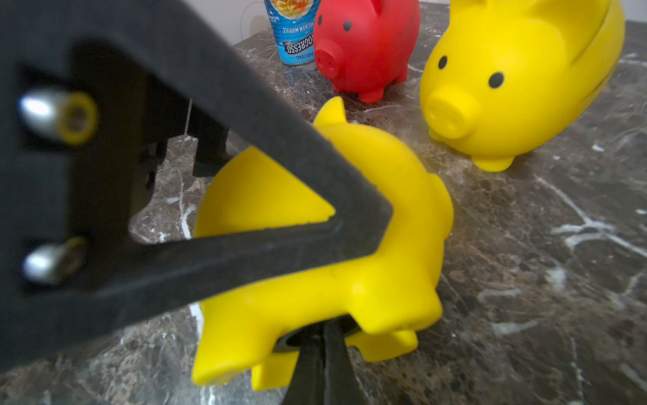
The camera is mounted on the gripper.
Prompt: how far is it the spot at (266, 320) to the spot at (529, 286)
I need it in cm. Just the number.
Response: 15.4

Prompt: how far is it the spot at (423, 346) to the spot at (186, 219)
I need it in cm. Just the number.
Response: 21.1

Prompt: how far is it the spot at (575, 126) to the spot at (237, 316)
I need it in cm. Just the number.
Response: 29.2

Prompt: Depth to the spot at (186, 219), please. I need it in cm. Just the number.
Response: 21.2

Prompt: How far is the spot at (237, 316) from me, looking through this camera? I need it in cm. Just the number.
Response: 6.9

